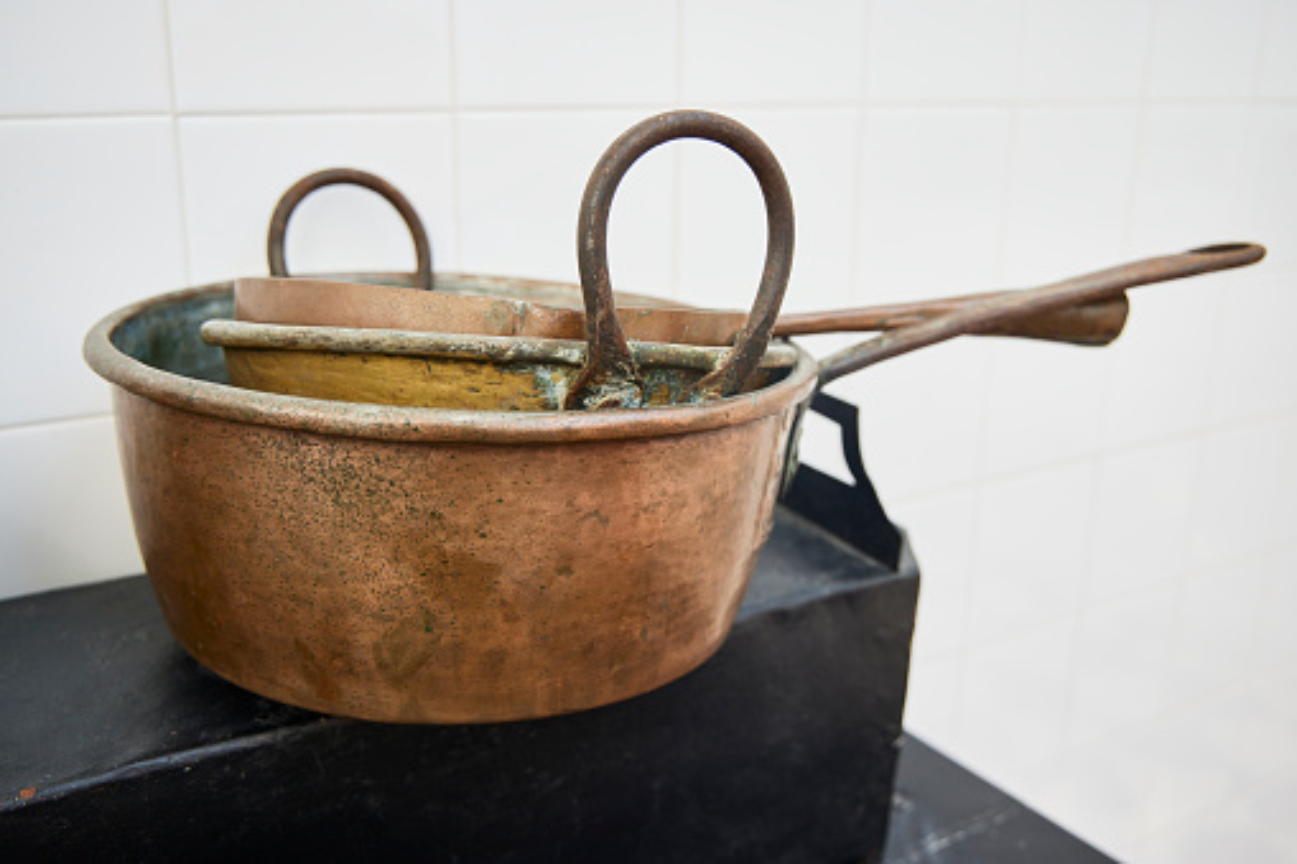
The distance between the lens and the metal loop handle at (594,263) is 47.0 cm.
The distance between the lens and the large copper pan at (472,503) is 47.0 cm.
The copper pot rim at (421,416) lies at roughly 45.6 cm from the camera.
